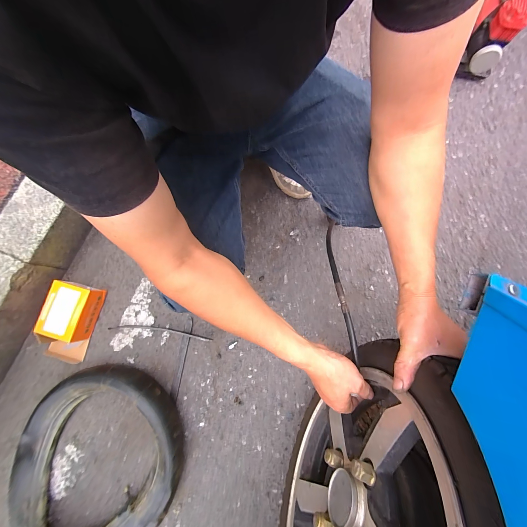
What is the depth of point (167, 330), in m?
0.611
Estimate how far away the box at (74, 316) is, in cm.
61.0
